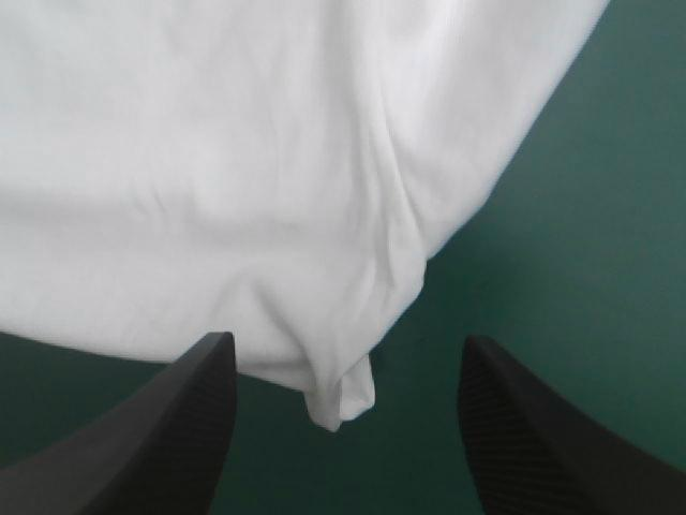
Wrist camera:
Input: The spot at pixel (x=644, y=40) and the spot at pixel (x=652, y=489): which is further from the camera?
Output: the spot at pixel (x=644, y=40)
Input: How far from the spot at pixel (x=644, y=40) is the spot at pixel (x=652, y=489)?
Output: 16.4cm
Input: camera to the spot at pixel (x=509, y=296) distance pls
Output: 20.6cm
Input: What's the range from the camera to the spot at pixel (x=624, y=164)?
Output: 19.1cm
